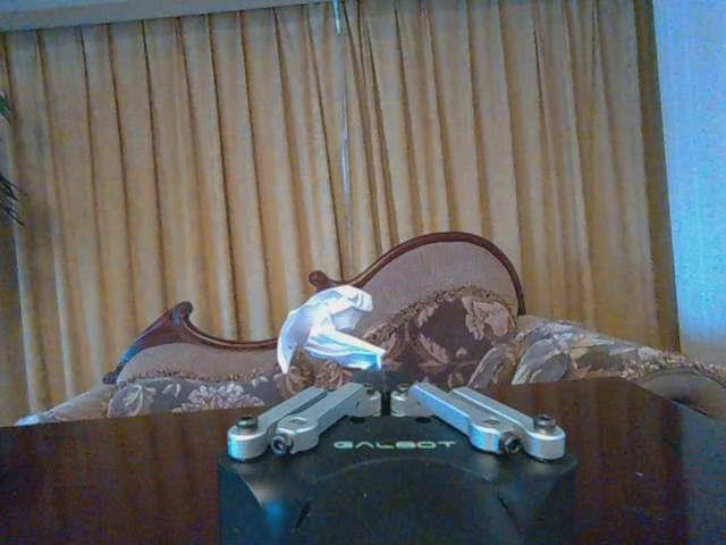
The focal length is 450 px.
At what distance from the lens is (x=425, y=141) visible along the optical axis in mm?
2291

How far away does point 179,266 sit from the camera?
2.28 metres

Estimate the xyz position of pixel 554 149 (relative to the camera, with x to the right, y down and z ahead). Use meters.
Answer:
(1.013, -0.655, 2.292)

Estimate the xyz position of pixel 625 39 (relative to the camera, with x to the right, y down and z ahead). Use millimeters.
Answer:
(1381, -1225, 2281)

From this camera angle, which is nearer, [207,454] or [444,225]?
[207,454]

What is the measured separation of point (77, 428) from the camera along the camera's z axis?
56.8 cm

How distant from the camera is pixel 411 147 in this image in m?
2.29

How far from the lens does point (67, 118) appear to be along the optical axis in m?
2.27

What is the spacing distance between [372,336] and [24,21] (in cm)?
225.6

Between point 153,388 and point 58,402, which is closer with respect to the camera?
point 153,388

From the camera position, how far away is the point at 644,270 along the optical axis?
2.29 meters

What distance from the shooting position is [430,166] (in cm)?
229.4

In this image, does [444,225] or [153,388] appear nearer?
[153,388]

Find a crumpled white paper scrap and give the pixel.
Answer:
[322, 329]

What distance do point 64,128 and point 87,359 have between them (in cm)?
120.1

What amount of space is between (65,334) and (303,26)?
200.0 centimetres

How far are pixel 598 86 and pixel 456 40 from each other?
2.550 feet

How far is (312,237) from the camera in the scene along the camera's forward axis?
2.27m
